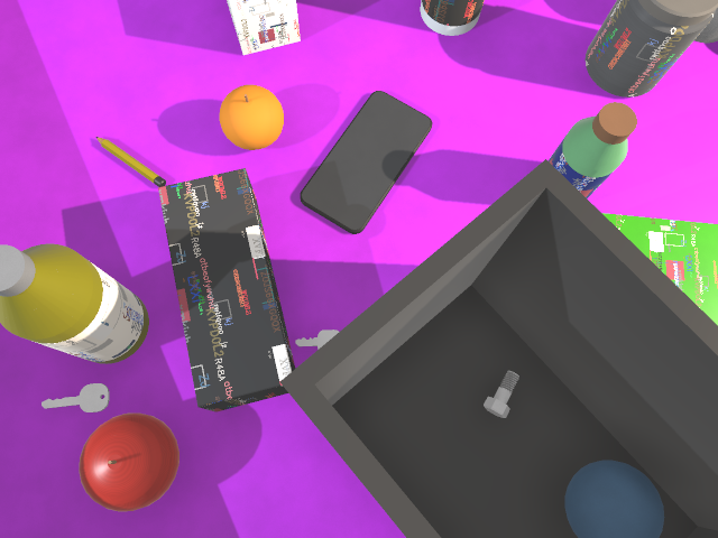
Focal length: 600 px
Is the box seen at (226, 290) nearer to the point the photo was taken from than the bottle seen at (68, 304)?
no
Assess if point (29, 30) is at a larger distance from the camera than the bolt seen at (502, 396).
yes
Distance from the bottle seen at (68, 304) to the phone seen at (366, 161), in centimeters?
about 29.9 centimetres
how far away is the phone seen at (366, 161) from the camera in this shot
Use centimeters.
about 58.4 centimetres
Taking 70 centimetres as the threshold, is point (588, 497) beyond it from the camera?
no
Quick one: depth of point (169, 209), in centimeters?
about 50.1 centimetres
Say which is nearer to the lens: point (150, 174) or point (250, 260).
point (250, 260)
